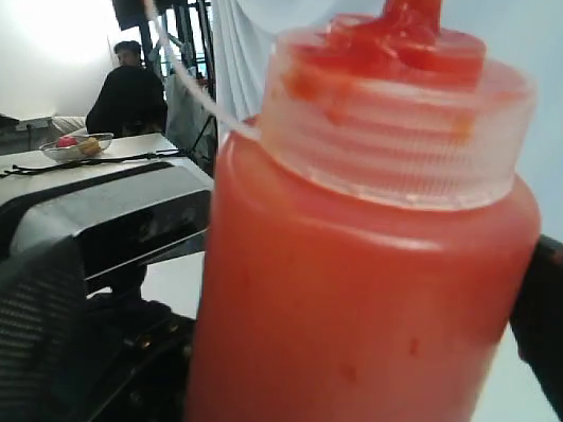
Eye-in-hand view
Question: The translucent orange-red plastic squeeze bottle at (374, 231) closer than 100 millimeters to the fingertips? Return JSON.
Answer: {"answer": true}

